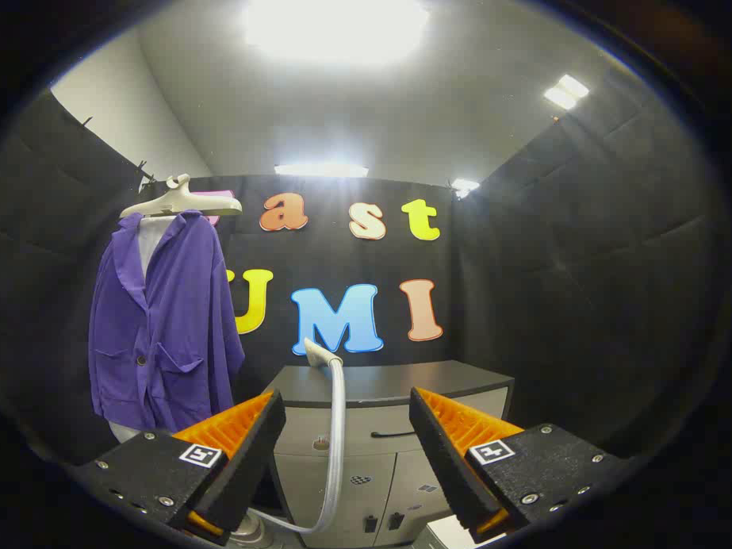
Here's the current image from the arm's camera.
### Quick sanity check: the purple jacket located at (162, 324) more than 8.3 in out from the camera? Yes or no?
yes

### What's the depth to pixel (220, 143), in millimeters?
approximately 2231 mm

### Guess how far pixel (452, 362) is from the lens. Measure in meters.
approximately 0.717 m

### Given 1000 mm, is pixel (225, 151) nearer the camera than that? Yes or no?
no

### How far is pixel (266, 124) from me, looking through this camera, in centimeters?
approximately 207.6 cm

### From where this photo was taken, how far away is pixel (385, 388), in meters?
approximately 0.491 m

